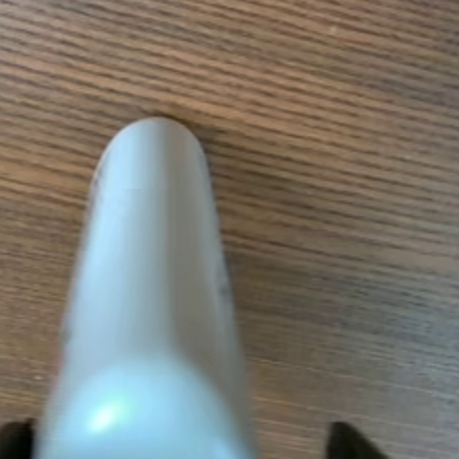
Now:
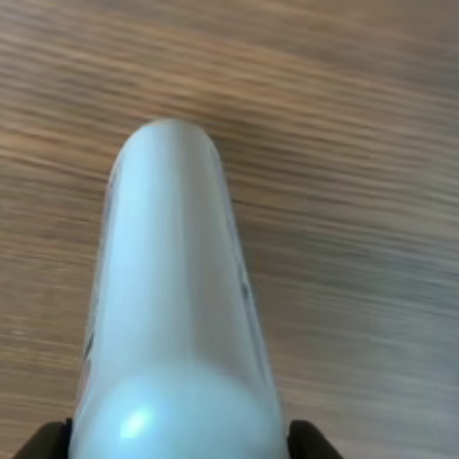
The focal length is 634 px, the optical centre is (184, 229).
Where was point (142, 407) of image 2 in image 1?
moved
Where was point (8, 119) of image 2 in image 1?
[31, 153]
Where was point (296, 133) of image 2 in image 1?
[351, 171]
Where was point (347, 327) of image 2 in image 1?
[399, 380]
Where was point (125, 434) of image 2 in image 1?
moved
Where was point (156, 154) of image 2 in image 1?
moved
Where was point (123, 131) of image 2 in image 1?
hidden
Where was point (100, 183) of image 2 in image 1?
hidden
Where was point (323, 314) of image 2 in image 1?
[374, 365]
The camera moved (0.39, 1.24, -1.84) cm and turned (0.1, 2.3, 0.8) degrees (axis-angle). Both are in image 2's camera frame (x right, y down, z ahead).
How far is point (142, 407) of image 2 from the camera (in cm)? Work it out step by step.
Match in image 1: it moved, so can't triangulate
Depth by eye ≈ 7.7 cm
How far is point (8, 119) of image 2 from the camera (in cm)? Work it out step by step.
Match in image 1: (31, 153)
Lens distortion: small
Without the rotation = (31, 153) rotated by (-0.1, -2.3, -0.8) degrees = (3, 156)
Parallax in y = 156 - 119 = 37 px
Pixels from centre = 156 - 229 = -73 px
Depth = (focal length · move down - pixels from centre · move ahead) / parallax = (634 · 1.24 - (-73) · (-1.84)) / 37 = (786.16 - 134.32) / 37 = 651.84 / 37 = 17.6 cm
